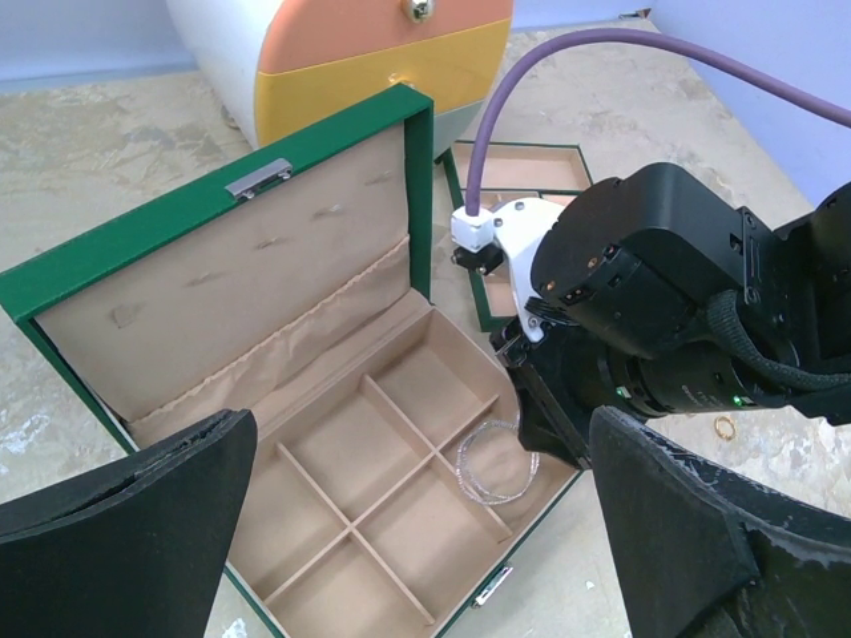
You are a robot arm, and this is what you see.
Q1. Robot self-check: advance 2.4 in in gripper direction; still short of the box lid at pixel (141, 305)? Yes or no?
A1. yes

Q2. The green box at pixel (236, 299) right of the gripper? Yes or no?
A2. no

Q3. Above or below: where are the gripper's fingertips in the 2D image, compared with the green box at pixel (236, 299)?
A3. below

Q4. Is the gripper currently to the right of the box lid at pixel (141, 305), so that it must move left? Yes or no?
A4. yes

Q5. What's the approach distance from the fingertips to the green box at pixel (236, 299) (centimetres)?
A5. 13.5 cm

